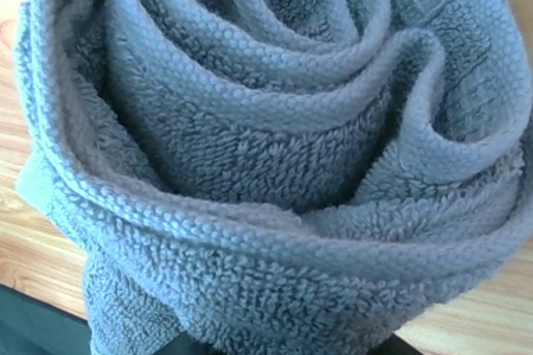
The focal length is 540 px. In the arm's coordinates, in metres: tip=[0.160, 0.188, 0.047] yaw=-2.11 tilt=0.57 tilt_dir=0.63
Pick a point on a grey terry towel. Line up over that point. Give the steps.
Grey terry towel: at (292, 135)
Going straight down, the gripper lands at: (346, 229)
Error right in the image ~ 0.012 m, after correcting for the viewing angle (in raw pixels, the point is left of the landing spot)
Error up in the image ~ 0.061 m
Image right, in the arm's axes = (cos(yaw), sin(yaw)) = (cos(-2.11), sin(-2.11)) = (-0.513, -0.858)
Image up, in the arm's axes = (-sin(yaw), cos(yaw)) = (0.858, -0.513)
Move = error right * image right + error up * image up = 0.012 * (-0.513, -0.858) + 0.061 * (0.858, -0.513) = (0.046, -0.042) m
Goal = tip + move = (0.160, 0.188) + (0.046, -0.042) = (0.206, 0.146) m
Length of the move = sqrt(0.046**2 + (-0.042)**2) = 0.062 m
Lined up before moving (within 0.02 m)? 0.062 >= 0.02, so no
